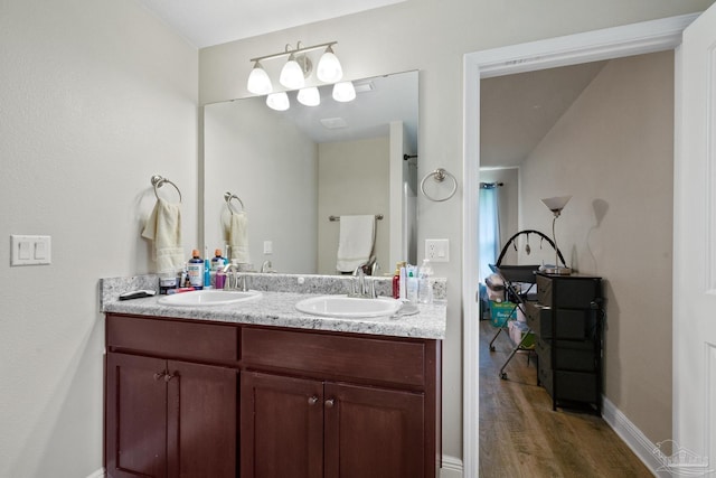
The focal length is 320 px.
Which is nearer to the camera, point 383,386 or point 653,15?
point 383,386

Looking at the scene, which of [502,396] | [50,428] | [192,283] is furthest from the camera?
[502,396]

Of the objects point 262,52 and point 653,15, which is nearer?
point 653,15

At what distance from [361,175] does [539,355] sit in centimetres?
207

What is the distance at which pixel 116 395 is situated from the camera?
4.74 ft

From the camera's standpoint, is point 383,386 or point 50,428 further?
point 50,428

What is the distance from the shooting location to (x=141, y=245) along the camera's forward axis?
1.68 m

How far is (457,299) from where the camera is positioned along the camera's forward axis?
1.54 m

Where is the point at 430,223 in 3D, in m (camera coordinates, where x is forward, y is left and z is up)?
(1.59, -0.35, 0.08)

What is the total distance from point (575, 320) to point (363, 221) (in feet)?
5.35

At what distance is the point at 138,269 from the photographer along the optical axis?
167 centimetres

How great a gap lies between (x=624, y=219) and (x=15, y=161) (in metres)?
3.04

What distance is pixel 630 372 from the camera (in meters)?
1.93

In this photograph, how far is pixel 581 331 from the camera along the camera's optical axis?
2172 millimetres

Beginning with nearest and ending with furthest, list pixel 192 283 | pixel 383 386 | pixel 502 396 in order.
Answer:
1. pixel 383 386
2. pixel 192 283
3. pixel 502 396

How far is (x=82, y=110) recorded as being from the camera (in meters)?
1.41

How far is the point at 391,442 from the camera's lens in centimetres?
105

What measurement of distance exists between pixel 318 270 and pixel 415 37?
4.24 feet

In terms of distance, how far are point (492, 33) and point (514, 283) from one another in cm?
260

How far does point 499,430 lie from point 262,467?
5.03 ft

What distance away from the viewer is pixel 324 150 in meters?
1.83

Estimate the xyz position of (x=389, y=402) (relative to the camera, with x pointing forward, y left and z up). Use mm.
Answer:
(1055, -104, -532)

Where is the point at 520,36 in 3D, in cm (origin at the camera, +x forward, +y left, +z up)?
(148, -74, 92)
